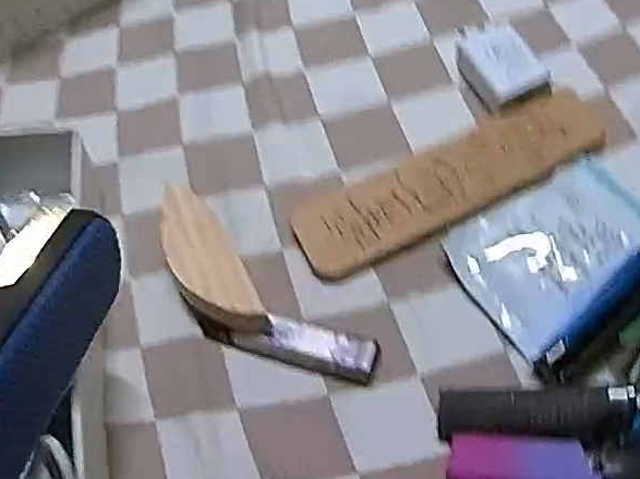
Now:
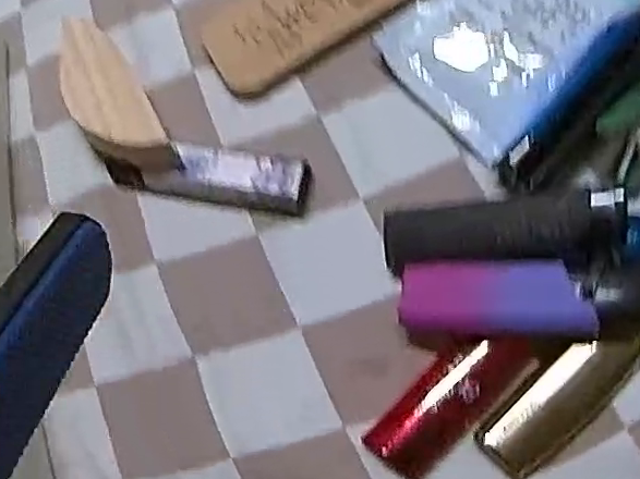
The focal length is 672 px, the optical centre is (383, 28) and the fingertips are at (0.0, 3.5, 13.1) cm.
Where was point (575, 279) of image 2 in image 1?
[589, 455]
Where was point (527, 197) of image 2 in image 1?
[557, 388]
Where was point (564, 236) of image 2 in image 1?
[584, 422]
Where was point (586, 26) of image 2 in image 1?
[618, 251]
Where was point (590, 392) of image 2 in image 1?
out of view
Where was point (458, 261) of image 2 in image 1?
[497, 434]
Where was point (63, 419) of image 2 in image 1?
out of view
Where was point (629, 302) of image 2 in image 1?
[629, 474]
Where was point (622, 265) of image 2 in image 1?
[626, 446]
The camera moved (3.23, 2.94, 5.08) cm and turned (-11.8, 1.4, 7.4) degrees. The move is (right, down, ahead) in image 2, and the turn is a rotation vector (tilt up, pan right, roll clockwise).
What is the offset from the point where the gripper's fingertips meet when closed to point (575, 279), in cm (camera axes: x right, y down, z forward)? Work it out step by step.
Same point in image 1: (589, 455)
Lens distortion: too large to triangulate
Depth ≈ 18.8 cm
Right of the camera ≈ 5.8 cm
Down from the camera ≈ 7.6 cm
Offset = (right, down, depth) - fingertips = (5.8, 7.6, 18.8) - (0.0, 3.5, 13.1) = (5.8, 4.1, 5.7) cm
Is that point where the fingertips would close? no
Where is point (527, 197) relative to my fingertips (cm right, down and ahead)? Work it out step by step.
Same point in image 1: (557, 388)
Lens distortion: too large to triangulate
Depth ≈ 20.9 cm
Right of the camera ≈ 4.7 cm
Down from the camera ≈ 5.5 cm
Offset = (right, down, depth) - fingertips = (4.7, 5.5, 20.9) - (0.0, 3.5, 13.1) = (4.7, 2.0, 7.8) cm
Is that point where the fingertips would close? no
